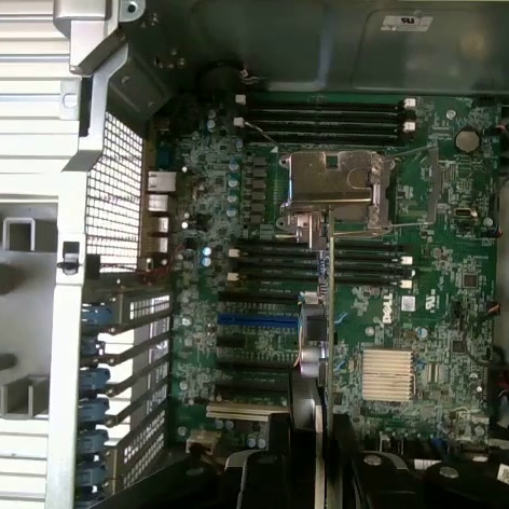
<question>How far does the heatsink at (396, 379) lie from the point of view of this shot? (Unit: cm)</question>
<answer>~37.1 cm</answer>
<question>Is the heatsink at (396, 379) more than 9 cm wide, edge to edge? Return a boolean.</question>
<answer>False</answer>
